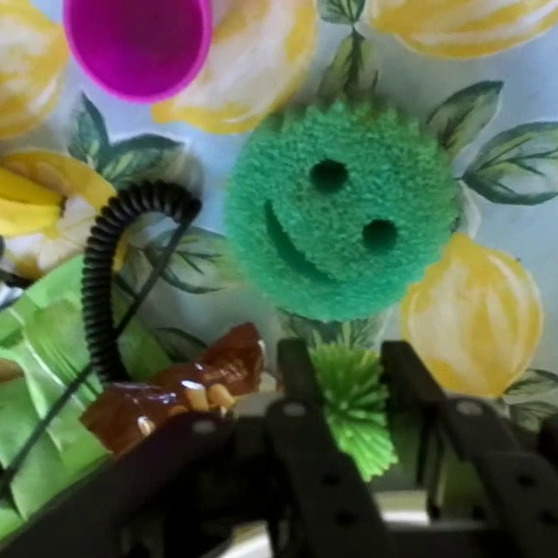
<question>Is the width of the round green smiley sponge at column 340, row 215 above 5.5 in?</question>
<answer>nope</answer>
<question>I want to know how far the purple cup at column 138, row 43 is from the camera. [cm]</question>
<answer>26.9</answer>
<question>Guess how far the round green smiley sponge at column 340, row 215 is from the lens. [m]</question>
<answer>0.266</answer>
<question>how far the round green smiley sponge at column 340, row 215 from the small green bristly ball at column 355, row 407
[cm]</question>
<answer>12.3</answer>
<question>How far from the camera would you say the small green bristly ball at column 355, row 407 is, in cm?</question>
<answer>16.2</answer>
